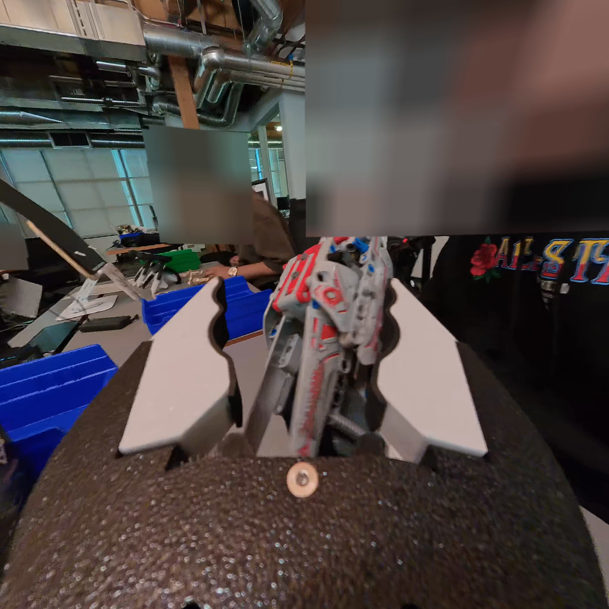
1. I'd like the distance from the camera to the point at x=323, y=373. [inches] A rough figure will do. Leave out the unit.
5
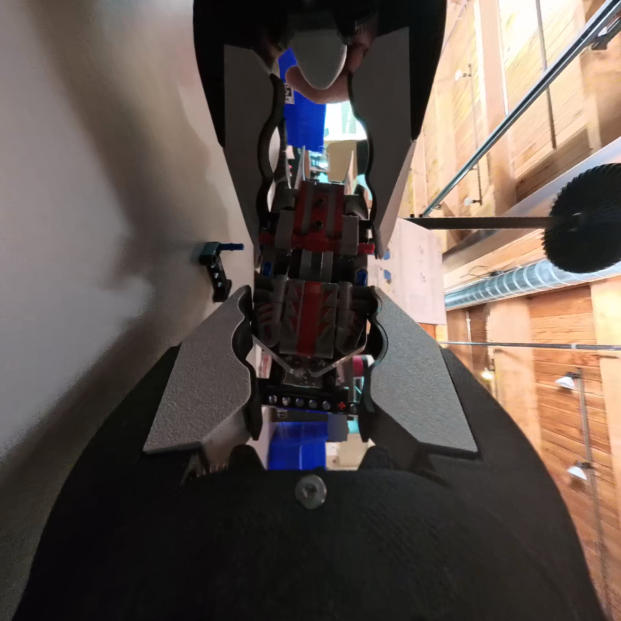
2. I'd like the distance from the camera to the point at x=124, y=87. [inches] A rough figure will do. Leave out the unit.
4
